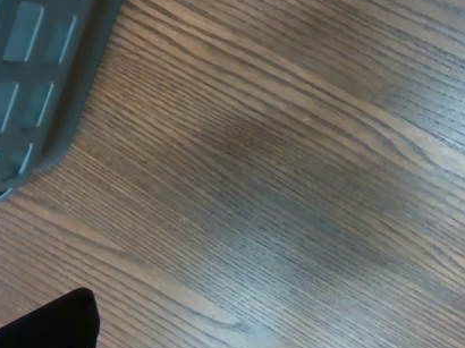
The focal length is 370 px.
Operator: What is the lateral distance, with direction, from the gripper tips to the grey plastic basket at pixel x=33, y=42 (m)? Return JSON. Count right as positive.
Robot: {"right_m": -0.113}
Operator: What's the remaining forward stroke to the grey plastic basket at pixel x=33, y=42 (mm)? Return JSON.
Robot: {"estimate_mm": 103}
